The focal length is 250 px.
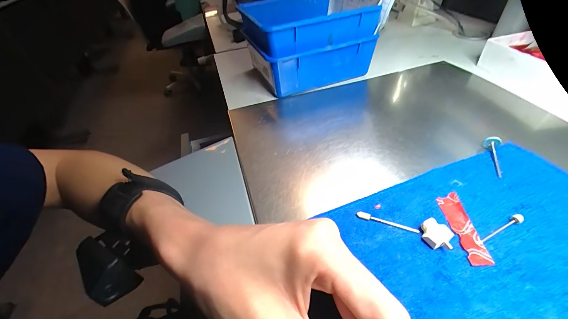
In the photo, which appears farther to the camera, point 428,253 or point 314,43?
point 314,43

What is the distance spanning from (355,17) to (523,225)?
0.293m

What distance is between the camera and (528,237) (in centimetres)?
18.9

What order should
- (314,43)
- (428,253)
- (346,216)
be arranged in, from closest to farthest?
(428,253) < (346,216) < (314,43)

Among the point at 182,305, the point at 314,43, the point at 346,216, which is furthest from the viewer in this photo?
the point at 314,43

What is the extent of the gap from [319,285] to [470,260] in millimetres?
130

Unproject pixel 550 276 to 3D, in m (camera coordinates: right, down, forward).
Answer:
(0.177, 0.078, 0.167)

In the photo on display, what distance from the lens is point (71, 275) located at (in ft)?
3.283

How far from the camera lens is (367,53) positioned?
377 mm

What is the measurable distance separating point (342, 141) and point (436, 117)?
0.305 metres

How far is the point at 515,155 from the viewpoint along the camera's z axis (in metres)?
0.248

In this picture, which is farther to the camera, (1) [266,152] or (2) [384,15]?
(2) [384,15]

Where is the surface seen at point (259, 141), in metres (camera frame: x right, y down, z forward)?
(-0.030, -0.022, 0.307)

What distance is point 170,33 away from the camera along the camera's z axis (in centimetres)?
95.7

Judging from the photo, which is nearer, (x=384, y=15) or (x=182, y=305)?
(x=182, y=305)

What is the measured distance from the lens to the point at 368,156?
0.293 metres

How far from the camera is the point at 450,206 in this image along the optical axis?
0.211 metres

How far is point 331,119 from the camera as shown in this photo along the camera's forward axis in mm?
318

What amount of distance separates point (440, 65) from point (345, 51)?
0.188 metres

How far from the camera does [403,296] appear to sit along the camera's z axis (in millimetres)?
170

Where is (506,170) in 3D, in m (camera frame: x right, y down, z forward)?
(0.208, 0.011, 0.235)

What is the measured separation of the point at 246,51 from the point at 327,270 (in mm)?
515

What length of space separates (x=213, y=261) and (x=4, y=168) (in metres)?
0.238
